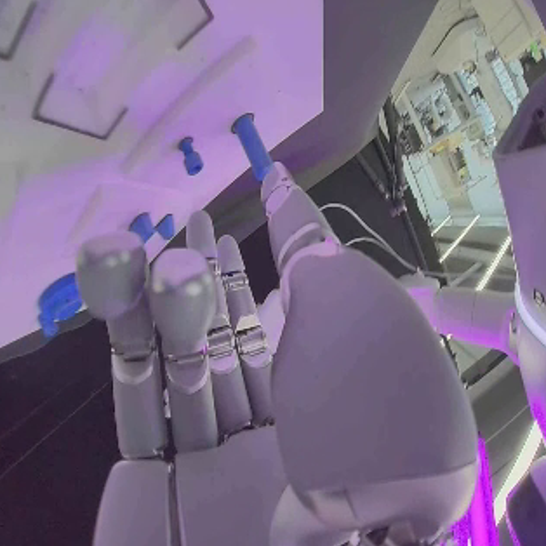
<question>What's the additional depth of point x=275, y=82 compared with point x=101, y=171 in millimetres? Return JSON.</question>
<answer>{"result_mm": 40}</answer>
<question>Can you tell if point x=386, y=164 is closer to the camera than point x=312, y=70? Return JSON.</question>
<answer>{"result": false}</answer>
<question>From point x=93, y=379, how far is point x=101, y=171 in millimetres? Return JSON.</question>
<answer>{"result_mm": 716}</answer>
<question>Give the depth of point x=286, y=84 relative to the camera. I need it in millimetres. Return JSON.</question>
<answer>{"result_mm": 170}</answer>
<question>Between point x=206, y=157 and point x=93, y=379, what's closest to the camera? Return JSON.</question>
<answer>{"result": "point x=206, y=157"}</answer>
